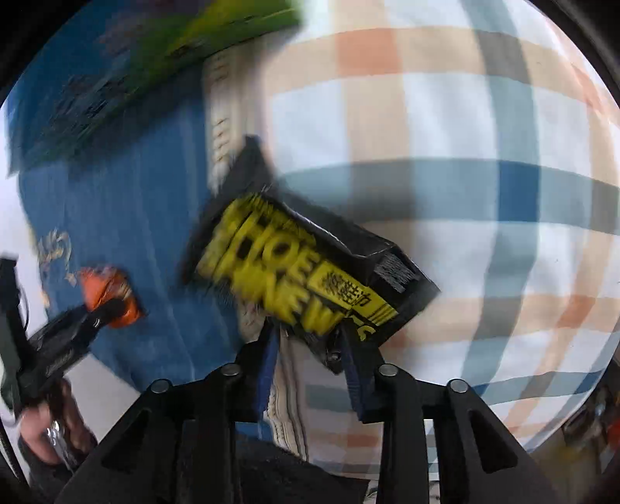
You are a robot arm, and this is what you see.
Say whether the spot at (386, 409) is located less than 6 inches from the camera that shot this.
yes
Which one is deeper in the image, the spot at (126, 312) or the spot at (489, 152)?
the spot at (126, 312)
If you stretched a string from the spot at (267, 359) straight to the spot at (386, 409), how long would it be? [inches]
approximately 2.0 inches
The spot at (470, 164) is how far from the spot at (405, 156)? [inches]
approximately 1.2 inches
Distance from the spot at (328, 143) to the spot at (489, 152)? [inches]
approximately 3.0 inches
The spot at (267, 359) — depth? [inches]
approximately 3.6 inches
From the camera, how far is the spot at (328, 143)? [inches]
approximately 3.9 inches
How far is the spot at (470, 164) from where the picture was taken? [inches]
approximately 3.2 inches
